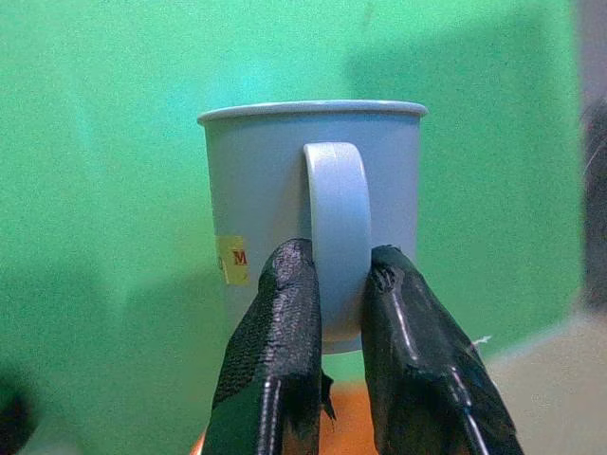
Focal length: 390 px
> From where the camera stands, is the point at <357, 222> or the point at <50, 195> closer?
the point at <357, 222>
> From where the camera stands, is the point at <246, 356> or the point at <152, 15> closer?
the point at <246, 356>
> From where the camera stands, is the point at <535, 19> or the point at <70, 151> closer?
the point at <70, 151>
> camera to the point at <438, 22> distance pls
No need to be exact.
30 cm
